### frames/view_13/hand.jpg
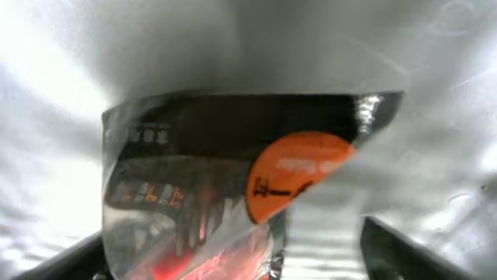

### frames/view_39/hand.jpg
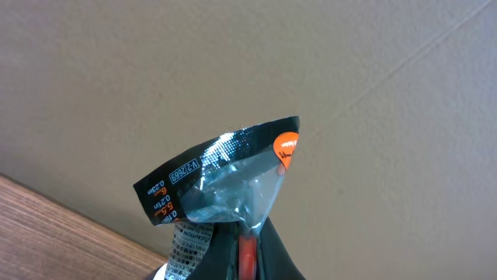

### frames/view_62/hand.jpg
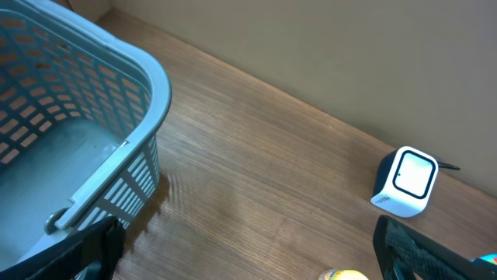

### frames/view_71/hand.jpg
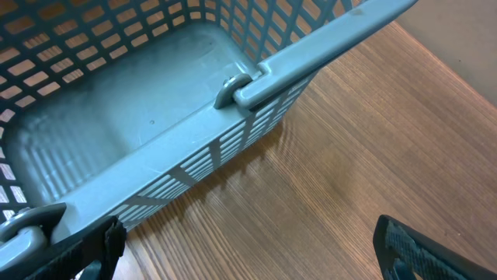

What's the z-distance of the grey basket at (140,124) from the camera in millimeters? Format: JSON {"result_mm": 373}
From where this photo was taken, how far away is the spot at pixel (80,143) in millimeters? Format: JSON {"result_mm": 359}
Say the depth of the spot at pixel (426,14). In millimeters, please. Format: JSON {"result_mm": 461}
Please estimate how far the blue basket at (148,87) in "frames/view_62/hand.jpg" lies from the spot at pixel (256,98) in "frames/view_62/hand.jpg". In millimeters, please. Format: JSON {"result_mm": 373}
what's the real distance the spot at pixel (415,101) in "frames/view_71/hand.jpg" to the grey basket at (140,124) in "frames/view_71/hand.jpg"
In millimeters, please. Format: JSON {"result_mm": 466}
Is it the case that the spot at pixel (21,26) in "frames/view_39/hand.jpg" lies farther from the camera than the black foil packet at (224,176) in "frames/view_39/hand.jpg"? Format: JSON {"result": true}
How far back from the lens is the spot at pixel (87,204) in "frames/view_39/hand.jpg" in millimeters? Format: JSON {"result_mm": 284}
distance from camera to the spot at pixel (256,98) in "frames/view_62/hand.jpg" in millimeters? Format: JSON {"result_mm": 621}
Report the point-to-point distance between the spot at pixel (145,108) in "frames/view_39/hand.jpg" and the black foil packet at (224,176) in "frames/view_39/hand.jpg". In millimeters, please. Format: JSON {"result_mm": 168}
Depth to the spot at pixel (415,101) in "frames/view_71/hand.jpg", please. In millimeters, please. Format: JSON {"result_mm": 446}
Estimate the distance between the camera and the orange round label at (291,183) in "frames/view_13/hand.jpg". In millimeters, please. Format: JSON {"result_mm": 67}
